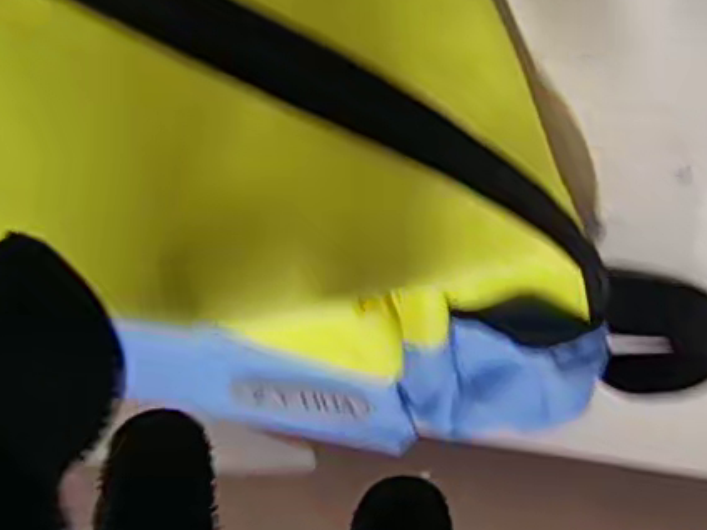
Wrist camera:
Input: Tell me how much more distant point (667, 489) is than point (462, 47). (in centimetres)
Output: 40.4 centimeters
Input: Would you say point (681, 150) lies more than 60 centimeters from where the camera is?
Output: No
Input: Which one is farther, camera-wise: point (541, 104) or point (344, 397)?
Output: Point (344, 397)
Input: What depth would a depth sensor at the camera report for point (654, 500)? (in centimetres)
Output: 59.9 centimeters
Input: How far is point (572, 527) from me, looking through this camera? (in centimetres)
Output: 60.7 centimeters
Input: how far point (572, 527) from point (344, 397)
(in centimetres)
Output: 28.7 centimeters
